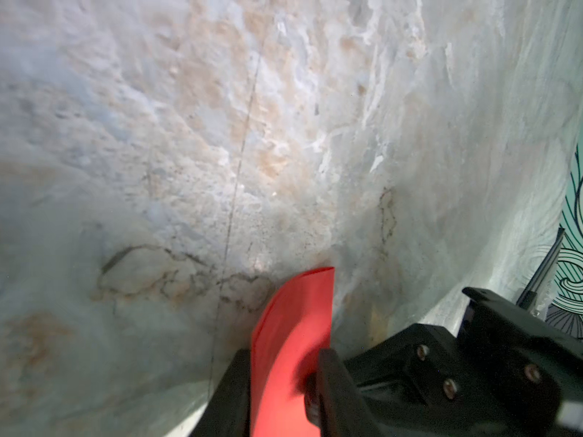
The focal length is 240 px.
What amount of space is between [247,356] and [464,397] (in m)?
0.092

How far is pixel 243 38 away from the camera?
76mm

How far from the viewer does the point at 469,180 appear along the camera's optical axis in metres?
0.189

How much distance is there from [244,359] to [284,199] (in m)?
0.056

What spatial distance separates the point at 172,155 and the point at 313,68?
0.193 feet

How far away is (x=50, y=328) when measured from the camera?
58mm

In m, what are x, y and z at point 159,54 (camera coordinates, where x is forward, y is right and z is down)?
(0.064, -0.035, -0.040)

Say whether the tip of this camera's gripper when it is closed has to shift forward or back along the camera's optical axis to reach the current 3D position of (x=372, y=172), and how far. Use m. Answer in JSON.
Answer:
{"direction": "forward", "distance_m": 0.027}

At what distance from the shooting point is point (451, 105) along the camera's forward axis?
15.3cm

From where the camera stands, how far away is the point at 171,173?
70 mm

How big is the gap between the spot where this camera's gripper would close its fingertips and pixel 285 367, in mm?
5

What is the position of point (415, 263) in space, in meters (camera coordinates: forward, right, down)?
(0.163, 0.081, 0.028)

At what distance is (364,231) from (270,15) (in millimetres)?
93

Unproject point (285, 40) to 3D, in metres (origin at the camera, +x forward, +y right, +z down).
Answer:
(0.083, -0.002, -0.056)

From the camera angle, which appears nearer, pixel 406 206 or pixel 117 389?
pixel 117 389

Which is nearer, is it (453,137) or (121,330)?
(121,330)

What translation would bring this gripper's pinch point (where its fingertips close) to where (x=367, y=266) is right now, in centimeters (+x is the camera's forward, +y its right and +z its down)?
(3.8, 4.3, -2.8)

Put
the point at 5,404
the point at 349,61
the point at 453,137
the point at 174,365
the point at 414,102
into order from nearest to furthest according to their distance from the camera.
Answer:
the point at 5,404, the point at 174,365, the point at 349,61, the point at 414,102, the point at 453,137

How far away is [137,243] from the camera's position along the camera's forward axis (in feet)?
0.220

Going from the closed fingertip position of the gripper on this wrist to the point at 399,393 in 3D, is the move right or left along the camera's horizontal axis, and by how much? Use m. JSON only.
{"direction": "right", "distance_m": 0.057}

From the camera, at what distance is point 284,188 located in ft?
0.304

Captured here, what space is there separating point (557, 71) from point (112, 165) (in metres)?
0.391

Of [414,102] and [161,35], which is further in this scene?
[414,102]

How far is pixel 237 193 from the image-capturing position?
8.2 cm

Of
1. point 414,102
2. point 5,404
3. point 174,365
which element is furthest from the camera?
point 414,102

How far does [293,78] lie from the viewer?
0.088 metres
